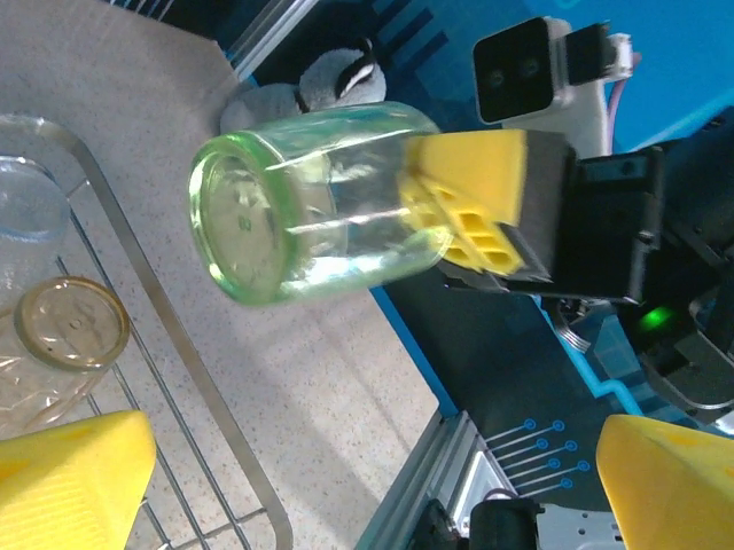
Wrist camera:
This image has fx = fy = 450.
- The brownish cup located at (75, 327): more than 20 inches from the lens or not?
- No
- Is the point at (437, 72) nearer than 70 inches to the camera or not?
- Yes
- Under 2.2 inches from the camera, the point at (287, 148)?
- No
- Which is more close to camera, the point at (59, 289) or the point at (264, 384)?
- The point at (59, 289)
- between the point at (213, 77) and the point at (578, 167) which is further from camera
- The point at (213, 77)
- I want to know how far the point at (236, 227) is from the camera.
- 5.6 inches
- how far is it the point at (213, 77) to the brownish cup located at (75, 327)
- 22.1 inches
